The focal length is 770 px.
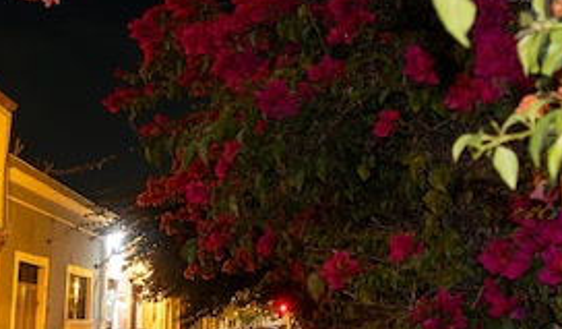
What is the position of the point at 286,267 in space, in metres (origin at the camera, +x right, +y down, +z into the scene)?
(0.06, 1.10, 8.24)

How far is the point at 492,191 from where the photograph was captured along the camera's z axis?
11.9ft

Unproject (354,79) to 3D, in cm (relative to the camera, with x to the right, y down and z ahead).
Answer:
(35, -41, 368)

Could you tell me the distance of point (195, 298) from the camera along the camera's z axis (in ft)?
42.4

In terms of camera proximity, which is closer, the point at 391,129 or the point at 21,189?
the point at 391,129

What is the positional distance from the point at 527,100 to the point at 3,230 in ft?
58.5

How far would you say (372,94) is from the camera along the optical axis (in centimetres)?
366

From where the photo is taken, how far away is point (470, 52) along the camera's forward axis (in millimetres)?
3096

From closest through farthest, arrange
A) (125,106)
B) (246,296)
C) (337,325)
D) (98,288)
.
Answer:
(125,106) → (337,325) → (246,296) → (98,288)

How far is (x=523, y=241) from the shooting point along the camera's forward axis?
9.01 ft

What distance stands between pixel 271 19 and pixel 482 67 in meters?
1.43

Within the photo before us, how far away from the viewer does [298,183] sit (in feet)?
12.0

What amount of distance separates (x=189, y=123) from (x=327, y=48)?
1.33 meters

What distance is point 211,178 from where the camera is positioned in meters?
4.72

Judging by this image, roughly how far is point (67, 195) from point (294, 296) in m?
14.0

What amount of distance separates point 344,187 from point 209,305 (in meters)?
9.44

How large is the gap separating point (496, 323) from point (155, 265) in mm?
9765

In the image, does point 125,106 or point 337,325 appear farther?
point 337,325

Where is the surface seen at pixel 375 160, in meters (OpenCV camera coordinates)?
(0.49, -0.02, 3.95)

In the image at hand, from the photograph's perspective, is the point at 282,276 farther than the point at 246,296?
No

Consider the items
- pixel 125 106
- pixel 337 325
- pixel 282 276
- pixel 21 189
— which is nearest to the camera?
pixel 125 106

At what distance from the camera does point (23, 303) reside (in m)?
19.1

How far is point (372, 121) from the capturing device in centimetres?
379
